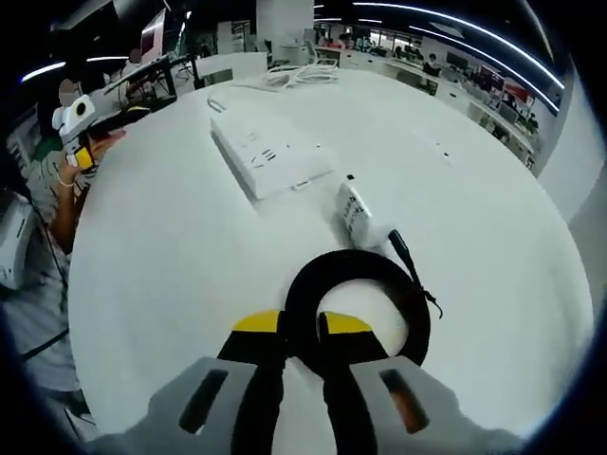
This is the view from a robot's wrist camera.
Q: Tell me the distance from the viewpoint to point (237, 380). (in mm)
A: 49 millimeters.
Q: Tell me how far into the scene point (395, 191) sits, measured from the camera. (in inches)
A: 8.1 inches.
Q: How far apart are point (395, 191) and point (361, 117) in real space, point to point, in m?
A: 0.206 meters.
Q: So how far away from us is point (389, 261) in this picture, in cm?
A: 14.4 centimeters.
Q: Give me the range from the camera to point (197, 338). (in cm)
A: 11.5 centimeters.
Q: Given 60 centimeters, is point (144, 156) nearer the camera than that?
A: Yes.
